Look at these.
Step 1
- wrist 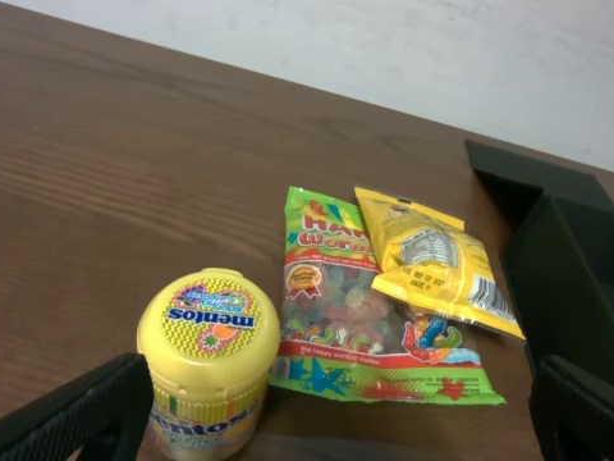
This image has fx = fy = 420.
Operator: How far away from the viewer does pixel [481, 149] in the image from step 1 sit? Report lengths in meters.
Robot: around 0.559 m
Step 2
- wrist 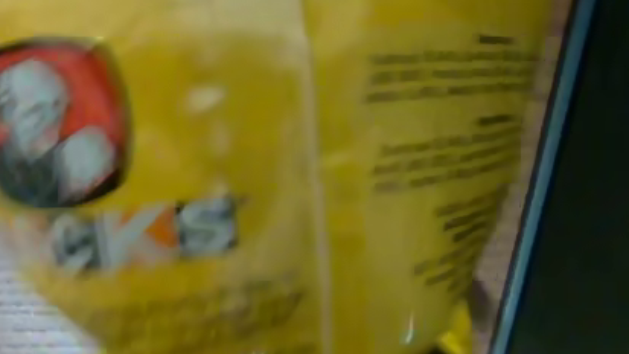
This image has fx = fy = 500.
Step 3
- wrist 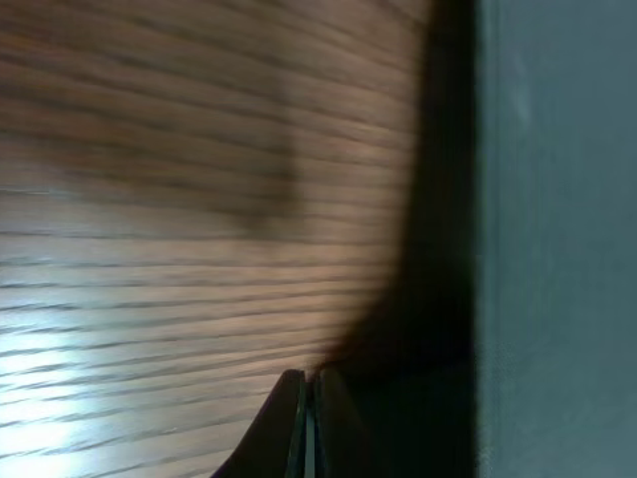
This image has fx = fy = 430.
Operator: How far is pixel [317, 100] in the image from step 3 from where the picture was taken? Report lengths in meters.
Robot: around 0.104 m
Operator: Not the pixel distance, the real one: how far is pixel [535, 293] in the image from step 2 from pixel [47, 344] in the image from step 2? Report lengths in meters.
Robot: around 0.121 m
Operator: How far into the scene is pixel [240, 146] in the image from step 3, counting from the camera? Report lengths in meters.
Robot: around 0.099 m
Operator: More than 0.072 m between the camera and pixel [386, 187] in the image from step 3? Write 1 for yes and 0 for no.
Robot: 1
